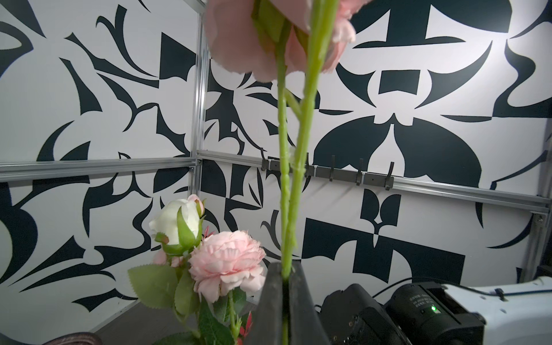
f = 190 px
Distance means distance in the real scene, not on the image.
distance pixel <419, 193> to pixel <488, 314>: 34.3 centimeters.
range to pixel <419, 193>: 53.1 centimeters.
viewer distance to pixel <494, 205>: 47.3 centimeters.
